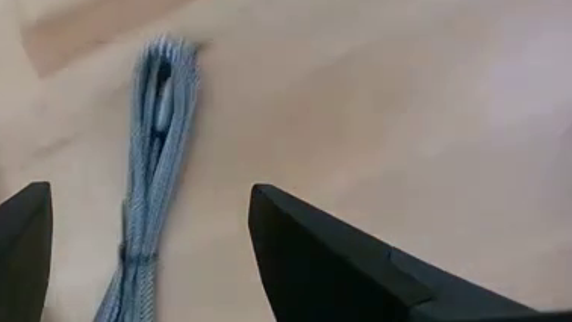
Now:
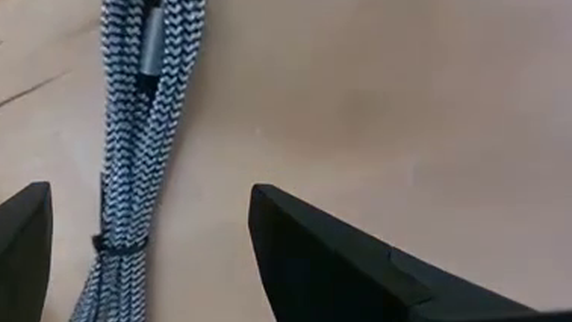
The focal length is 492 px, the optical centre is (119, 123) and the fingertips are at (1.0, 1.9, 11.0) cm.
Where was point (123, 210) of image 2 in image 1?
[140, 227]
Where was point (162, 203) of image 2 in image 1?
[167, 231]
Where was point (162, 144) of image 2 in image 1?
[170, 183]
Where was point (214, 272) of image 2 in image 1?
[208, 284]
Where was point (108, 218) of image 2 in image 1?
[129, 232]
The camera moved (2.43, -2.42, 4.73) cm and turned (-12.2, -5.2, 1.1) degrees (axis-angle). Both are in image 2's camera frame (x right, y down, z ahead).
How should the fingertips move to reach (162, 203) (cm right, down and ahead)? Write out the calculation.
In image 1: (167, 231)
Lens distortion: small
Without the rotation = (167, 231) rotated by (12.2, 5.2, -1.1) degrees = (212, 124)
Parallax in y = 124 − 203 = -79 px
Pixels from centre = 124 − 123 = 1 px
Depth = (focal length × move down − pixels from centre × move ahead) ÷ parallax = (492 × (-2.42) − 1 × 4.73) ÷ (-79) = (-1190.64 − 4.73) ÷ (-79) = -1195.37 ÷ (-79) = 15.1 cm
Right of the camera = (x − centre x) × depth ÷ focal length = (162 − 119) × 15.1 ÷ 492 = 1.3 cm
Down from the camera = (y − centre y) × depth ÷ focal length = (203 − 123) × 15.1 ÷ 492 = 2.5 cm
From the fingertips = (right, down, depth) − fingertips = (1.3, 2.5, 15.1) − (1.0, 1.9, 11.0) = (0.3, 0.6, 4.1) cm
Between the fingers? no
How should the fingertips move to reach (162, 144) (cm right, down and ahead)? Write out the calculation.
In image 1: (170, 183)
Lens distortion: small
Without the rotation = (170, 183) rotated by (12.2, 5.2, -1.1) degrees = (216, 76)
Parallax in y = 76 − 144 = -68 px
Pixels from centre = 76 − 123 = -47 px
Depth = (focal length × move down − pixels from centre × move ahead) ÷ parallax = (492 × (-2.42) − (-47) × 4.73) ÷ (-68) = (-1190.64 − (-222.31)) ÷ (-68) = -968.33 ÷ (-68) = 14.2 cm
Right of the camera = (x − centre x) × depth ÷ focal length = (162 − 119) × 14.2 ÷ 492 = 1.2 cm
Down from the camera = (y − centre y) × depth ÷ focal length = (144 − 123) × 14.2 ÷ 492 = 0.6 cm
From the fingertips = (right, down, depth) − fingertips = (1.2, 0.6, 14.2) − (1.0, 1.9, 11.0) = (0.2, -1.3, 3.2) cm
Between the fingers? no
